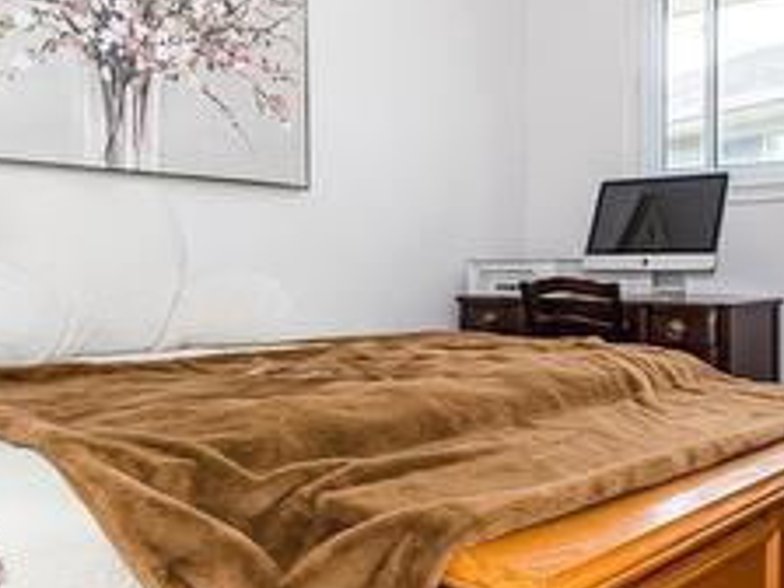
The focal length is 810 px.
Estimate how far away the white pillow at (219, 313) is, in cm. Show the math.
Endpoints: (166, 324), (292, 313)
Real size: about 35.3 cm
Apparent size = sqrt((292 - 166)^2 + (324 - 313)^2) = 126 px
Distance from the camera = focal length * real size / apparent size = 810 * 35.3 / 126 = 226.9 cm
